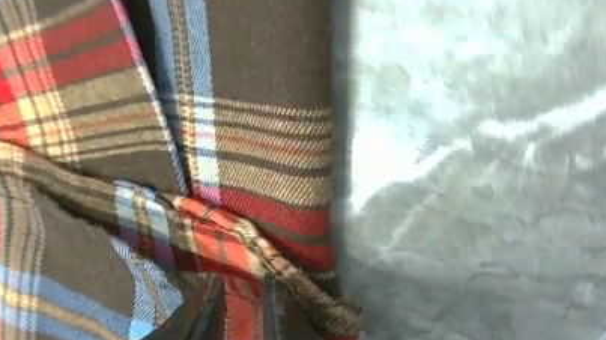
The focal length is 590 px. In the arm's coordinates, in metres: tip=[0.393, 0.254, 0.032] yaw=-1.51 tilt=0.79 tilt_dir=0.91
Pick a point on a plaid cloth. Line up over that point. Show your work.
Plaid cloth: at (56, 94)
Spot straight below the gripper: (251, 287)
Offset right in the image ≈ -0.069 m
Offset up in the image ≈ 0.042 m
Image right, in the arm's axes = (cos(yaw), sin(yaw)) = (cos(-1.51), sin(-1.51)) = (0.061, -0.998)
Image up, in the arm's axes = (-sin(yaw), cos(yaw)) = (0.998, 0.061)
Move = offset right × image right + offset up × image up = -0.069 × (0.061, -0.998) + 0.042 × (0.998, 0.061) = (0.038, 0.071) m
New position = tip + move = (0.393, 0.254) + (0.038, 0.071) = (0.431, 0.325) m
Length of the move = √(0.038² + 0.071²) = 0.081 m
Lined up before moving (within 0.02 m)? 0.081 ≥ 0.02, so no
